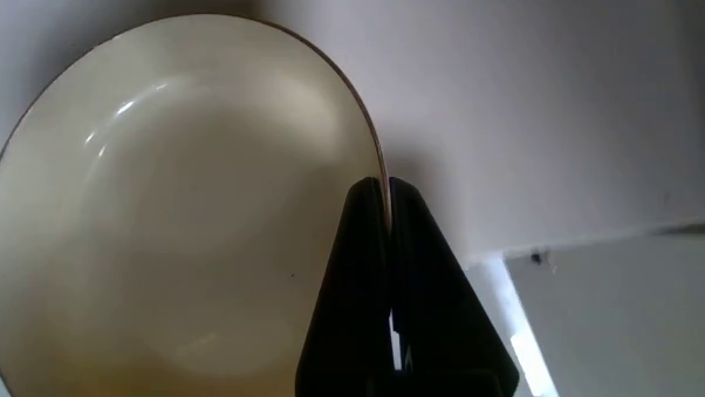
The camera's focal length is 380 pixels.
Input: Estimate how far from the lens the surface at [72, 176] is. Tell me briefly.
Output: Depth: 0.168 m.
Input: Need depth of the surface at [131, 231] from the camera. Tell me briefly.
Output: Roughly 0.173 m from the viewpoint.
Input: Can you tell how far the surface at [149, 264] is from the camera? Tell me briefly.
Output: Around 0.172 m.
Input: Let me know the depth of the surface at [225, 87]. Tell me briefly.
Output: 0.165 m or so.
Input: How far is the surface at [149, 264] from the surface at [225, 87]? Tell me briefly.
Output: Roughly 0.086 m.
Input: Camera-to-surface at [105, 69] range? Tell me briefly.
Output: Estimated at 0.156 m.
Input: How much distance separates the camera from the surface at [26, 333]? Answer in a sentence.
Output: The camera is 0.147 m from the surface at [26, 333].
